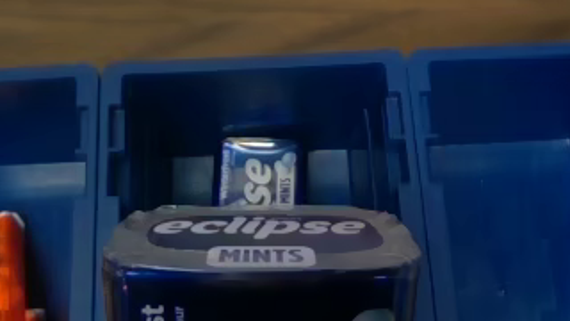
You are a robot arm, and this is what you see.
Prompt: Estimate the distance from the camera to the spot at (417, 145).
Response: 0.182 m

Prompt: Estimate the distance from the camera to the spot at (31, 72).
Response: 0.190 m

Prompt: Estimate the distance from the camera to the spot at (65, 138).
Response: 0.233 m

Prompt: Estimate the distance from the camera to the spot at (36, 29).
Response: 0.288 m

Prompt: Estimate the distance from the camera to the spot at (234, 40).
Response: 0.286 m

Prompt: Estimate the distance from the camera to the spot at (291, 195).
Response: 0.230 m

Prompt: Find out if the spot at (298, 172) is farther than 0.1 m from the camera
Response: yes

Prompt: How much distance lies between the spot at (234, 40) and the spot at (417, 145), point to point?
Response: 0.134 m

